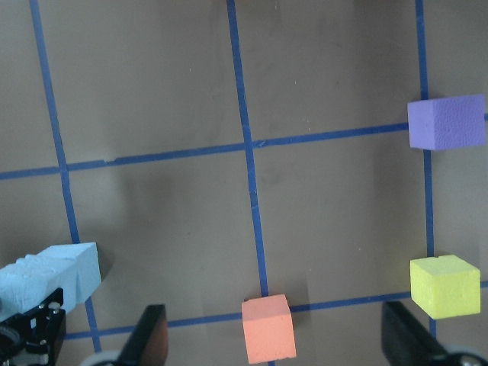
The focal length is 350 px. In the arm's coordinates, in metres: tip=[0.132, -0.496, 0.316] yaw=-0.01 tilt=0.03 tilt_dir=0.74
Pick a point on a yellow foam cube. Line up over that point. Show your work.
Yellow foam cube: at (444, 282)
Going straight down, the gripper lands at: (249, 204)
Offset right in the picture ≈ 0.237 m
Offset up in the picture ≈ -0.095 m
Picture right, in the arm's axes = (cos(yaw), sin(yaw)) = (cos(-0.01), sin(-0.01)) = (1.000, -0.010)
Picture up, in the arm's axes = (-sin(yaw), cos(yaw)) = (0.010, 1.000)
Move = offset right × picture right + offset up × picture up = 0.237 × (1.000, -0.010) + (-0.095) × (0.010, 1.000) = (0.236, -0.097) m
Goal = tip + move = (0.132, -0.496) + (0.236, -0.097) = (0.368, -0.593) m
Distance to move = √(0.236² + (-0.097)²) = 0.255 m
Lined up before the move (within 0.02 m)? 0.255 ≥ 0.02, so no
